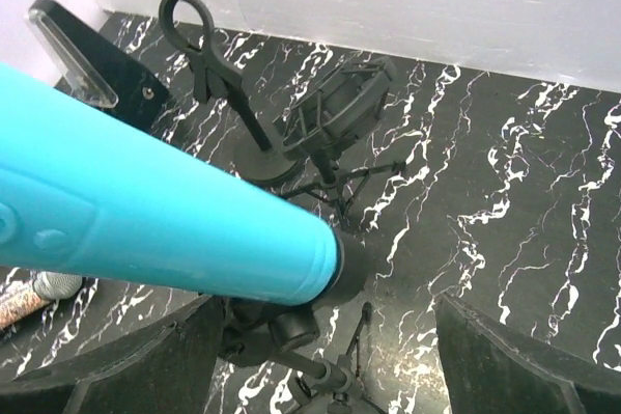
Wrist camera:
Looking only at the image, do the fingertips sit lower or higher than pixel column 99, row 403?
Higher.
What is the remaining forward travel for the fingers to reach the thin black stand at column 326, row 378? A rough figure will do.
About 2 inches.
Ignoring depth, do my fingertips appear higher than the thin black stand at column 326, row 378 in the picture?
Yes.
